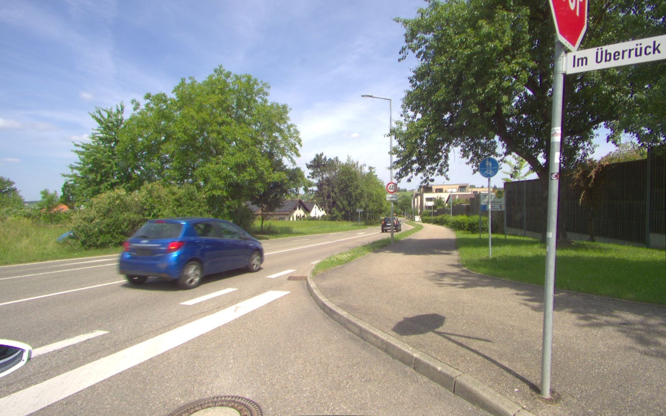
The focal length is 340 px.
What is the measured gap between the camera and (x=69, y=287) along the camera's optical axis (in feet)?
23.6

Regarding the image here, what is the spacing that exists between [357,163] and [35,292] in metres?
67.4

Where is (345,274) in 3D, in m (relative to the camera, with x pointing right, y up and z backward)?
(0.30, -1.40, -8.29)

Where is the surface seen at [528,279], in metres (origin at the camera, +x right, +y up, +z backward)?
(3.58, -1.15, -6.25)

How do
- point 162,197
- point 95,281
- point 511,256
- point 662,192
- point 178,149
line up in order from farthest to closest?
1. point 178,149
2. point 162,197
3. point 662,192
4. point 511,256
5. point 95,281

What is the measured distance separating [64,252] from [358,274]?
12118 mm

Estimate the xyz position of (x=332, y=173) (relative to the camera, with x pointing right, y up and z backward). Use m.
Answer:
(-0.10, 8.61, -74.07)

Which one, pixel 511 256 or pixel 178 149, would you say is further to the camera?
pixel 178 149

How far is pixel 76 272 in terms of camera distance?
29.7 ft

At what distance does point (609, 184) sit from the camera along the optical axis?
1445 cm

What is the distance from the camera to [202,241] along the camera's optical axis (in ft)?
25.0

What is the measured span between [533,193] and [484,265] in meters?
14.6

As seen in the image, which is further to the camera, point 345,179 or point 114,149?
point 345,179

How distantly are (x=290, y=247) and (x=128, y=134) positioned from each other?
635 inches

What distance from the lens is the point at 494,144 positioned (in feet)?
44.4

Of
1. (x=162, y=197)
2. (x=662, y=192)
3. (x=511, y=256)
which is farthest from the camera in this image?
(x=162, y=197)

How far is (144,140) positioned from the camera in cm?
2095

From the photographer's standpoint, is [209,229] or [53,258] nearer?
[209,229]

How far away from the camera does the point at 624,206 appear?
13679 mm

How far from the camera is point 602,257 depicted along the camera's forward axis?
9.26 metres

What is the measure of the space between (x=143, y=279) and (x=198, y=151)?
2254cm

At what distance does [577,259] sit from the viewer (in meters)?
8.53

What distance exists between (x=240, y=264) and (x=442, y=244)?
11271mm
